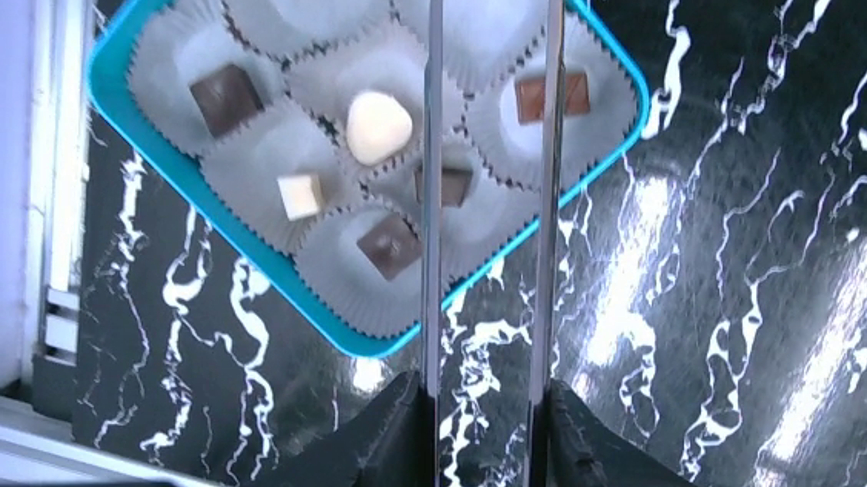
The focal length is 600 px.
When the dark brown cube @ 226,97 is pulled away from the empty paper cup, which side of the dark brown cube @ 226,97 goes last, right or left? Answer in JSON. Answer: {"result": "right"}
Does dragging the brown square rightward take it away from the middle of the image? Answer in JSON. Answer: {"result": "yes"}
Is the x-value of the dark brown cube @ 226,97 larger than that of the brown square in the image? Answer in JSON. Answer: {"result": "no"}
